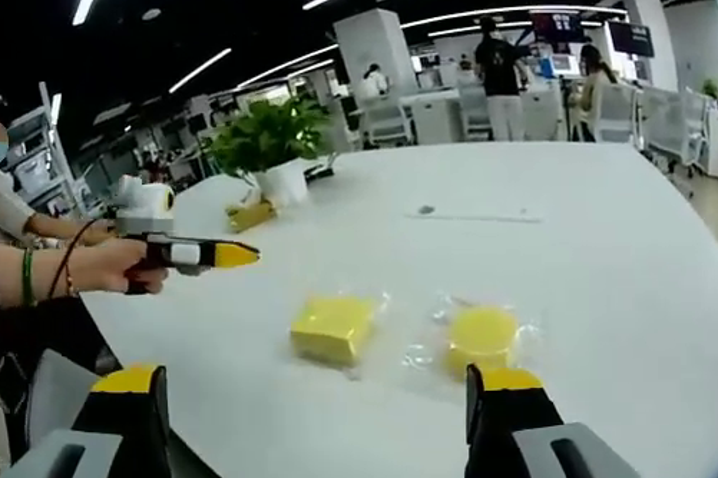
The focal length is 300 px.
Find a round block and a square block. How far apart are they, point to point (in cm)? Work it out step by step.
Round block: at (483, 332), depth ≈ 26.3 cm
Square block: at (333, 327), depth ≈ 34.3 cm
Gap across the image ≈ 15.1 cm
Depth gap = 34.3 - 26.3 = 8.0 cm
Straight-line distance = √(gap across the image² + depth gap²) = √(15.1² + 8.0²) = 17.1 cm
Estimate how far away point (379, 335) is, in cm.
36.1
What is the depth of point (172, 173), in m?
5.426
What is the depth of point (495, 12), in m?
4.088
